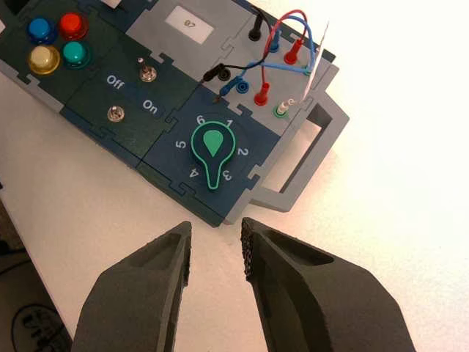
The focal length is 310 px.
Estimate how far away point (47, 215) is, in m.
0.387
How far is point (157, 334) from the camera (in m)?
0.068
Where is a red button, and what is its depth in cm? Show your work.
Pixel: (72, 25)
Opposite edges: (59, 26), (87, 26)
Apparent span = 87 - 59 = 28 px
Physical span: about 2.8 cm
Depth = focal length * physical span / apparent span = 310 * 2.8 / 28 = 31.0 cm
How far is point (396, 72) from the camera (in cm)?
41.7
